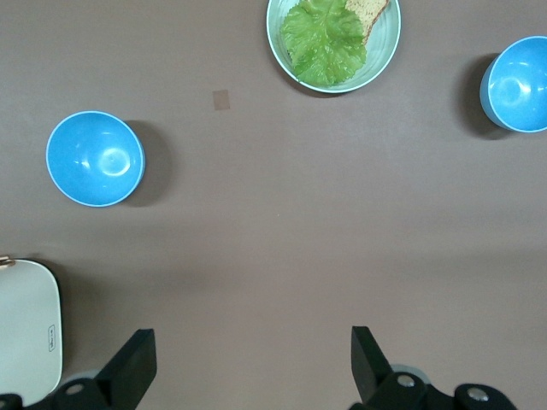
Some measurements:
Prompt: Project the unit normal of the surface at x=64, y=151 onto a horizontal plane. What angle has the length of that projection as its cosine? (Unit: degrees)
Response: 35 degrees.

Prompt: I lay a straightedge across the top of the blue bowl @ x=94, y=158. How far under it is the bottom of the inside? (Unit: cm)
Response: 4.3 cm.

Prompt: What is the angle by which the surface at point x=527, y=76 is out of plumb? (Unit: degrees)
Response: 71 degrees.

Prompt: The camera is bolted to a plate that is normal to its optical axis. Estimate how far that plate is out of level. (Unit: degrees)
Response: 7 degrees.

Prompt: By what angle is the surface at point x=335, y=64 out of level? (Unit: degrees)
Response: 3 degrees.

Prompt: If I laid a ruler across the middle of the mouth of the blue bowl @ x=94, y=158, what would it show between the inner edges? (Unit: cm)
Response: 12.4 cm.

